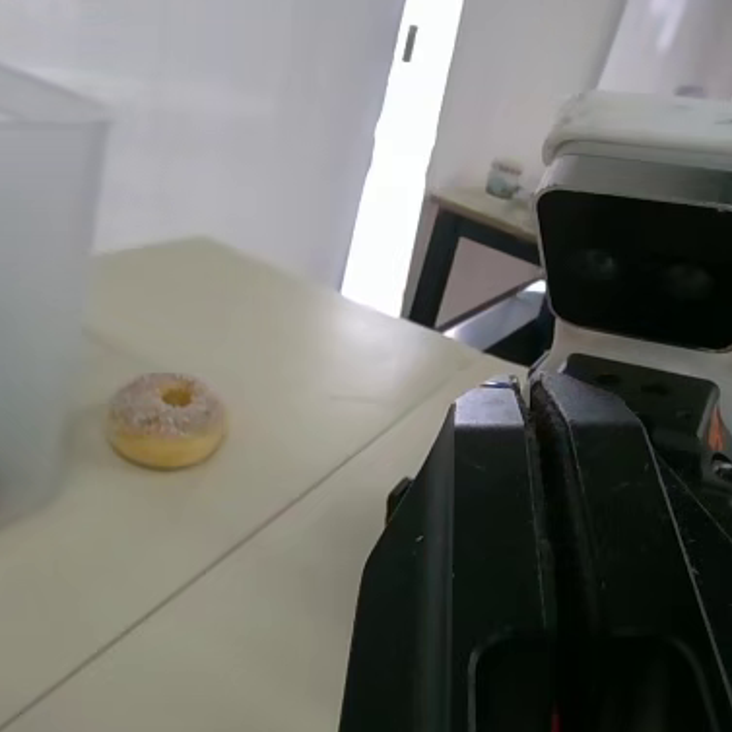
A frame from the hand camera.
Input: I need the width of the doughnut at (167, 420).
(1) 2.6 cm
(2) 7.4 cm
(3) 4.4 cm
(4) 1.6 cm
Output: 2
